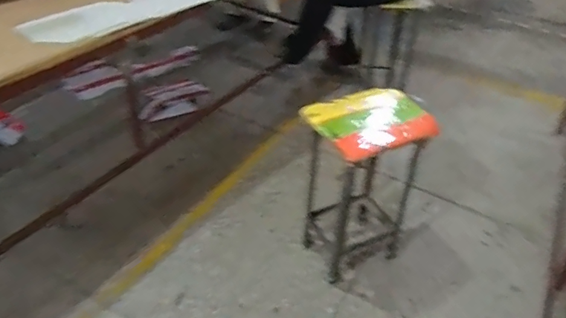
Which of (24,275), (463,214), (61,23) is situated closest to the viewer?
(61,23)

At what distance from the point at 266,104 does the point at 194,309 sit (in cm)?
103.6

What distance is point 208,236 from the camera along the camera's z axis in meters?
1.556

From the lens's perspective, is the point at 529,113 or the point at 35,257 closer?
the point at 35,257

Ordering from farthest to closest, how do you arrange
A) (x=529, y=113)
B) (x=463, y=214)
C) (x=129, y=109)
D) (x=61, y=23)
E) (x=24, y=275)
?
(x=529, y=113), (x=129, y=109), (x=463, y=214), (x=24, y=275), (x=61, y=23)

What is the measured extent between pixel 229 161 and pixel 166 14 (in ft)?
2.138

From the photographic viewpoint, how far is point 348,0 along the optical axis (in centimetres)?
177.2

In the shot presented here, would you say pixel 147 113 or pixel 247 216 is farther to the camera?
pixel 147 113

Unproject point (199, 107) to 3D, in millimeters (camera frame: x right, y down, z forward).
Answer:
(-368, -229, 2061)

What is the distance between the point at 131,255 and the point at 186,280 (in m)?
0.222

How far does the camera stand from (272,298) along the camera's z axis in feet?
4.566

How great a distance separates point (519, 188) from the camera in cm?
158.8

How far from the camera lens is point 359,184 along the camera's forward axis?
140.9 centimetres

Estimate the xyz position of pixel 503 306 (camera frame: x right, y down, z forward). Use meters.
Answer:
(0.665, 0.445, 1.373)

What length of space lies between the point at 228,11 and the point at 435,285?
1.763 metres

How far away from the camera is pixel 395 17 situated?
206.8 centimetres

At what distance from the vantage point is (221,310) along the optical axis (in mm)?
1361

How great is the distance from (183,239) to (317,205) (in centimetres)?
44.9

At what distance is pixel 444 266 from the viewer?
1503mm

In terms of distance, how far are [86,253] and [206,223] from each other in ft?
1.233

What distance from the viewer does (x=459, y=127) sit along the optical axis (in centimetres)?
229.8

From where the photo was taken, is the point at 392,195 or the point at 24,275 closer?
the point at 24,275

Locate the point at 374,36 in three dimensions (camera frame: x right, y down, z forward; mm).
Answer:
(432, -575, 2129)
